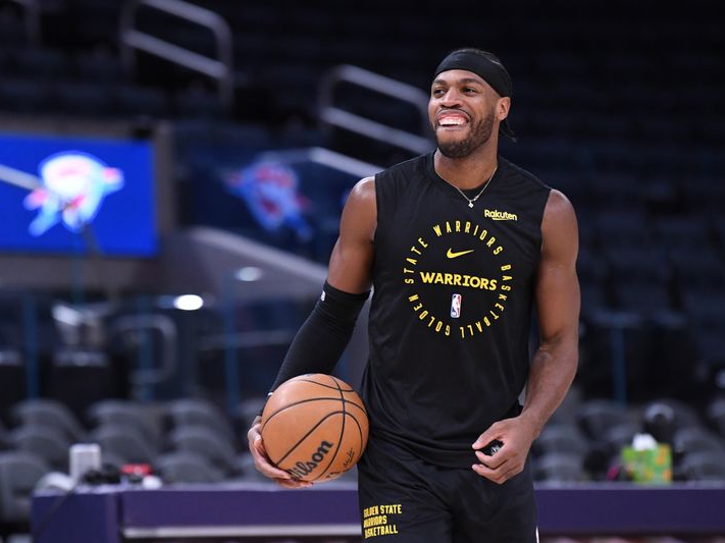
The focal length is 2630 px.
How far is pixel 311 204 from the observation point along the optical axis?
1958 centimetres

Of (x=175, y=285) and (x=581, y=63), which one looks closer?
(x=175, y=285)

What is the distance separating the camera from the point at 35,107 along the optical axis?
21.9m

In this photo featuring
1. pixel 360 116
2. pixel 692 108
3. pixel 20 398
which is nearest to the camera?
pixel 20 398

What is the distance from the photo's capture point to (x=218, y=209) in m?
21.5

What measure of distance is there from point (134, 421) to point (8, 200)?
17.2ft

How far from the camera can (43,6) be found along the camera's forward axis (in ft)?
84.6

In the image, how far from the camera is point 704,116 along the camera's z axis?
30.3 m

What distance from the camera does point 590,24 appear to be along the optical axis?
107 feet

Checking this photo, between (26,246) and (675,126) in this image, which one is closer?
(26,246)

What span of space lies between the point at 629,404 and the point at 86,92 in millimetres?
6158

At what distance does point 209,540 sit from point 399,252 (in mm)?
2430

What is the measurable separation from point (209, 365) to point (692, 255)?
274 inches

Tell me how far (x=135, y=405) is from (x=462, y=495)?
9.88 metres

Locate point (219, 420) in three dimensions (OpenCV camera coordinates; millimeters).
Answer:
(-872, 909, 16051)

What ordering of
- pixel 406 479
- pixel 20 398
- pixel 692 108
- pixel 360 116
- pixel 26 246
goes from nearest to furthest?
pixel 406 479 → pixel 20 398 → pixel 26 246 → pixel 360 116 → pixel 692 108

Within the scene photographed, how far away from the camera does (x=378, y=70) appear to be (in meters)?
28.4

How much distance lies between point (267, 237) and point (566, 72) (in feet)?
35.8

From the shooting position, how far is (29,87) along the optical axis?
2214cm

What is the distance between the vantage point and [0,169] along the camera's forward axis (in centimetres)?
2016

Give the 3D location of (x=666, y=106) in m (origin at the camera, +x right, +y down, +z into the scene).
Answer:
(3.49, -1.90, 30.17)

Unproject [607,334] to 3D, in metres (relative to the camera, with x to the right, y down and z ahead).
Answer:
(1.76, 0.45, 18.90)

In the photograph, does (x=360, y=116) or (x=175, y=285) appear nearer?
(x=175, y=285)
